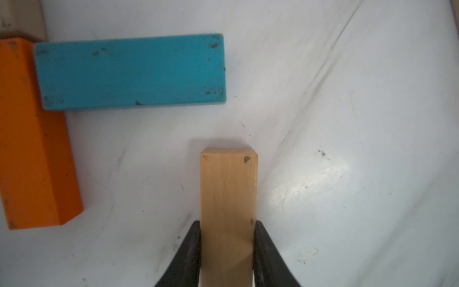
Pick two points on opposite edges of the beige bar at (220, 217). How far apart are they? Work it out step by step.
Actual span ~ 2.6 cm
Edge pixels: (200, 217), (255, 217)
Span in pixels = 255 - 200 = 55 px
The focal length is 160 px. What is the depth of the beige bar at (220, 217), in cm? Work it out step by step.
Distance = focal length * actual span / span in pixels = 160 * 2.6 / 55 = 7.6 cm
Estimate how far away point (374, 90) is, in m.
0.089
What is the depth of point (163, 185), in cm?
9.6
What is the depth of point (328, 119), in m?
0.091
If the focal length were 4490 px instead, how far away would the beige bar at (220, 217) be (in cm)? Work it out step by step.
Distance = focal length * actual span / span in pixels = 4490 * 2.6 / 55 = 212.3 cm
